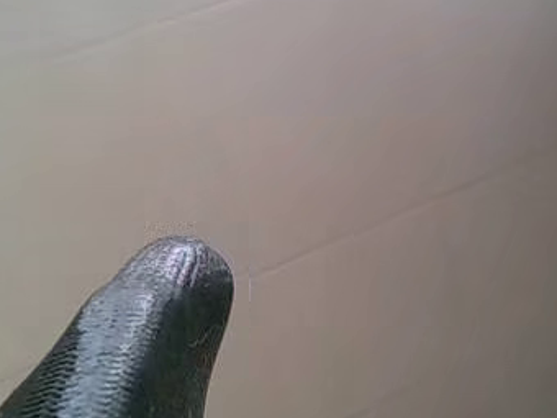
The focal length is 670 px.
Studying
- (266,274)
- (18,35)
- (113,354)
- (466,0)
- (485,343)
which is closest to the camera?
(113,354)

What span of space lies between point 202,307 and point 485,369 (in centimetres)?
79.5

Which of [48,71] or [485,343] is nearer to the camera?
[48,71]

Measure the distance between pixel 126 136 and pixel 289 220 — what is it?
6.30 inches

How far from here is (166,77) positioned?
496 mm

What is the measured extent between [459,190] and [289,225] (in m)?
0.176

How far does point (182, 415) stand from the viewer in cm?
8.0

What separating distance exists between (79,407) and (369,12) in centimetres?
49.1

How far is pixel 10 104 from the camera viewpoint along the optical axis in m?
0.479

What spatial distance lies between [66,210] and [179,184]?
8.6 centimetres

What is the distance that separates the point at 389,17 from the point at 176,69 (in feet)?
0.563

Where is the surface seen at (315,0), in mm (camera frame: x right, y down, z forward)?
(28, -156, 498)

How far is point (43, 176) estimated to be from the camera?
511mm

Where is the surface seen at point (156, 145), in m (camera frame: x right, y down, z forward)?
(-0.092, -0.049, 0.521)

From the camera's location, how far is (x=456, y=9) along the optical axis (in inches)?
21.07

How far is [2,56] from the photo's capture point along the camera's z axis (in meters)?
0.462

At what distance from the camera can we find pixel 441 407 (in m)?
0.825

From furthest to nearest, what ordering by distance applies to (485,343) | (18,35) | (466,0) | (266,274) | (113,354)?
(485,343) → (266,274) → (466,0) → (18,35) → (113,354)

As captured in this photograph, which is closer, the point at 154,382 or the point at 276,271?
the point at 154,382

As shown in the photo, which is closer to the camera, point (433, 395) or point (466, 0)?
point (466, 0)

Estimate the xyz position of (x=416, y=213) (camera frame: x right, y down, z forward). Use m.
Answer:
(0.134, 0.005, 0.637)

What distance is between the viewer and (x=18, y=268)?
544 millimetres

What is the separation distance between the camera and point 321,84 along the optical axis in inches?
21.03
